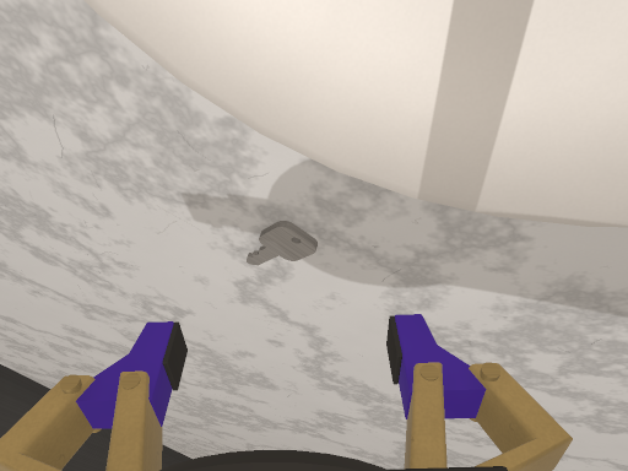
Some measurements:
Q1. Advance the TCP 12 centimetres along its approach direction: would it remain short of the key @ x=282, y=243? Write 1 for yes and 0 for no.
A1. 0

Q2. Could you tell me how far to the left or right the key @ x=282, y=243 is from the fingers? Use centimetres.
A2. 0.3 centimetres to the left

Q3. Relative to the TCP, is the surface at x=373, y=163 off to the right? Write 1 for yes and 0 for no.
A3. 1

Q4. How far away from the fingertips is the surface at x=236, y=130? Use centimetres.
A4. 6.4 centimetres

Q5. How far past the fingertips, in the pointing direction, is the surface at x=373, y=163? Use centimetres.
A5. 1.0 centimetres

Q6. What lateral correction lines the TCP up with the surface at x=358, y=164? Use centimetres.
A6. 2.0 centimetres to the right

